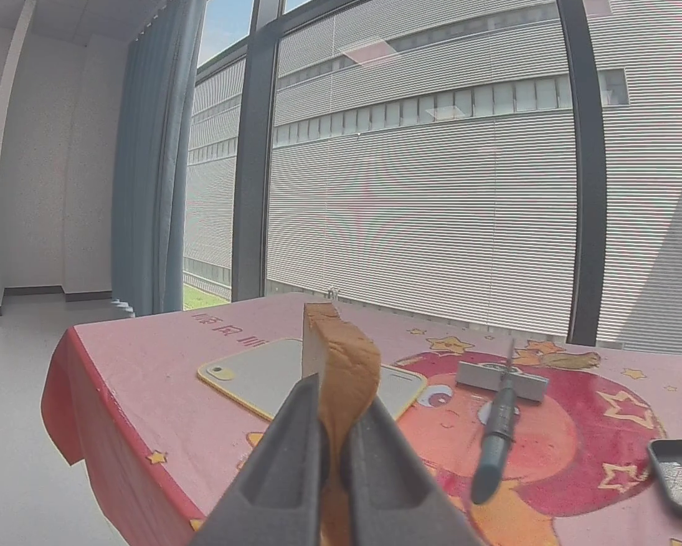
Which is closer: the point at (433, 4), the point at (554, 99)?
It's the point at (554, 99).
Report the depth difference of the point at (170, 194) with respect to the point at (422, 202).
The gap is 616 mm.
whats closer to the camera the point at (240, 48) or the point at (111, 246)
Should be the point at (240, 48).
